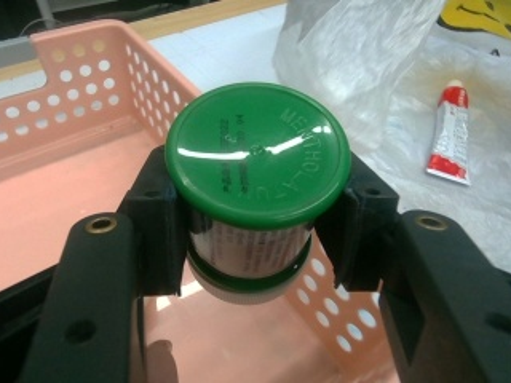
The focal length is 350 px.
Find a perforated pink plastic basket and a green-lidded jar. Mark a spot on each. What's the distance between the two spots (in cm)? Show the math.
Perforated pink plastic basket: at (11, 165), depth ~ 27.0 cm
Green-lidded jar: at (259, 147), depth ~ 7.0 cm
Offset in the image plane ~ 17.8 cm
Depth offset = 27.0 - 7.0 = 20.0 cm
Distance = sqrt(offset in the image plane**2 + depth offset**2) = sqrt(17.8**2 + 20.0**2) = 26.8 cm
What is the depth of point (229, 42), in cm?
41.2
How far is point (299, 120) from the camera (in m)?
0.074
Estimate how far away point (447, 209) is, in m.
0.256
